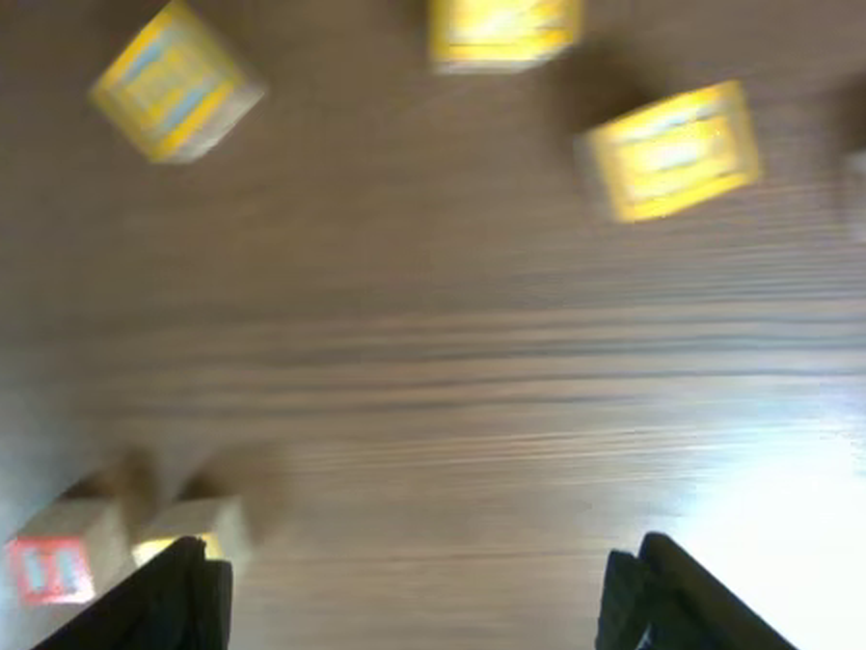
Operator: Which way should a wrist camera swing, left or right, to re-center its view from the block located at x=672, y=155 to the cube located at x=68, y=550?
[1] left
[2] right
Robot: 1
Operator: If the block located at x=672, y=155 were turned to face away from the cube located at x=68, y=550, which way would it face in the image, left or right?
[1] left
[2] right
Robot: 2
